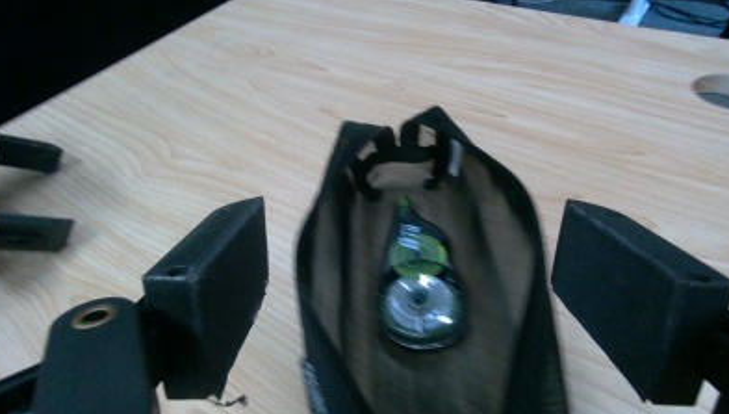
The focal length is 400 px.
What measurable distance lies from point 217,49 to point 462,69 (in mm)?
273

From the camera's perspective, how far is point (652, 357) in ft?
0.228

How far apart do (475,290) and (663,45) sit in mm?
323

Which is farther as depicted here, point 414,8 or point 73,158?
point 414,8

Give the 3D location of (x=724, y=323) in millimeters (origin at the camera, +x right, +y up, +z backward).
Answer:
(59, -19, -65)

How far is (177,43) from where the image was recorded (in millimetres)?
474

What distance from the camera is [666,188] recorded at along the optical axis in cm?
25.4

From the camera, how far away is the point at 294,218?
0.273m

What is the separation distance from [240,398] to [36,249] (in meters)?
0.177

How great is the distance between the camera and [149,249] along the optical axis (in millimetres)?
268

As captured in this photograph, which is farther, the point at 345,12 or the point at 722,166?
the point at 345,12

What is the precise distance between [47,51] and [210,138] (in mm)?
304

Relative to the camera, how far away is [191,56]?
0.448 m

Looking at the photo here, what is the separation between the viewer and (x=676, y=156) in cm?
27.0

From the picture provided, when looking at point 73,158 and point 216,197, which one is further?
point 73,158

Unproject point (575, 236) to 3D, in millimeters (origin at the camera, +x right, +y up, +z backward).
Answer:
(48, -7, -90)

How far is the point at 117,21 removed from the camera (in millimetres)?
515
